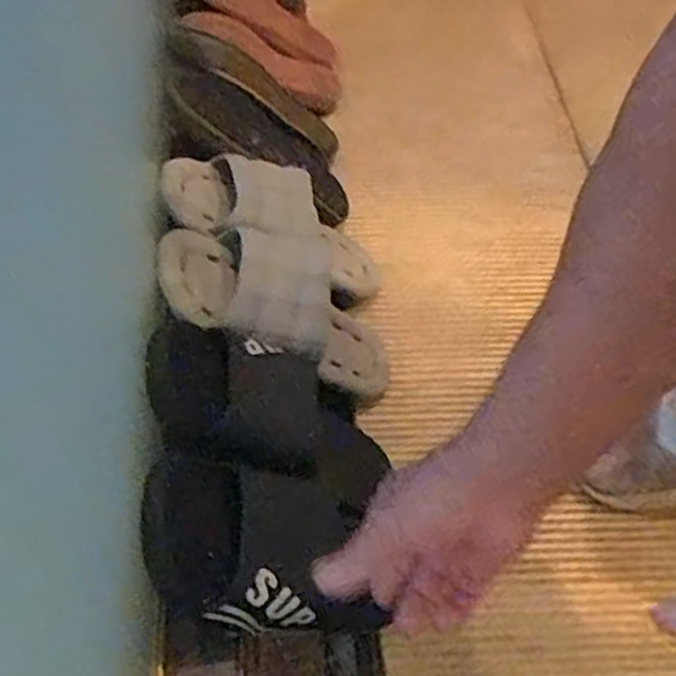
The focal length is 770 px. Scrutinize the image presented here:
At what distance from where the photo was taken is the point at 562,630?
67.3 cm

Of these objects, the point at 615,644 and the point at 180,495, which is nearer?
the point at 180,495

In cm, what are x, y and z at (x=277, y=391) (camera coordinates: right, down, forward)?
(-5.0, 4.3, 62.1)

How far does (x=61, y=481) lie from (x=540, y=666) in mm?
408

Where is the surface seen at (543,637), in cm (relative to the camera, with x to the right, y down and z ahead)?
(16.8, 24.6, 66.6)

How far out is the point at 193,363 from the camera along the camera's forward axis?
58.9 centimetres

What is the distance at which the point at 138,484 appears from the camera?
56.3 cm

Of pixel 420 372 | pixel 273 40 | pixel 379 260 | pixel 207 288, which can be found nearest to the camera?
pixel 207 288

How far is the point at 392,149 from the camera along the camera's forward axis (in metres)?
0.991

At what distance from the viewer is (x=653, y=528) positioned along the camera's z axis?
2.386ft

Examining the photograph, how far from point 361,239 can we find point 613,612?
456mm

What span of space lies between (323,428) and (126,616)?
0.206m

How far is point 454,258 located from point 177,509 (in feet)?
1.485

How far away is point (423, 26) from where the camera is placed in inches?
48.77

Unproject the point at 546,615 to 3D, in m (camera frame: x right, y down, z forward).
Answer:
(0.173, 0.233, 0.678)

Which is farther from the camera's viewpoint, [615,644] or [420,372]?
[420,372]

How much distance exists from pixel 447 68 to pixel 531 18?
20.0 cm

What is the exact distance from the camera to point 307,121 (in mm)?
893

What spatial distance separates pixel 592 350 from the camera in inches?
15.14

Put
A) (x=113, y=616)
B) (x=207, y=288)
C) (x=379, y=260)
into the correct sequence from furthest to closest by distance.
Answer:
(x=379, y=260) → (x=207, y=288) → (x=113, y=616)

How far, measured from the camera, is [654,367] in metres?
0.391

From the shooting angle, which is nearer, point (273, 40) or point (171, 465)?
point (171, 465)

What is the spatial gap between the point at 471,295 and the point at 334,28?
1.867 ft
